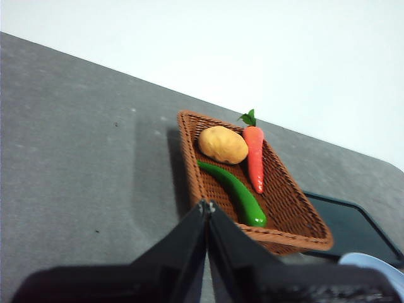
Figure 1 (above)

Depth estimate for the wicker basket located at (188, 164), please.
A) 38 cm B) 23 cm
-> A)
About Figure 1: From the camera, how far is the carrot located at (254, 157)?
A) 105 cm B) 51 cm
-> B)
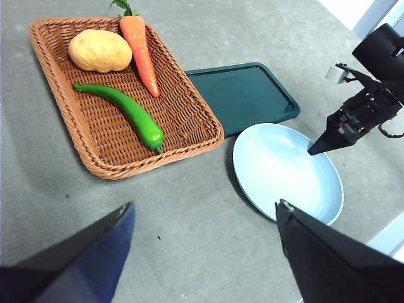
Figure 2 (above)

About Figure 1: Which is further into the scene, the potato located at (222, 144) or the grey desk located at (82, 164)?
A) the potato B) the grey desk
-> A)
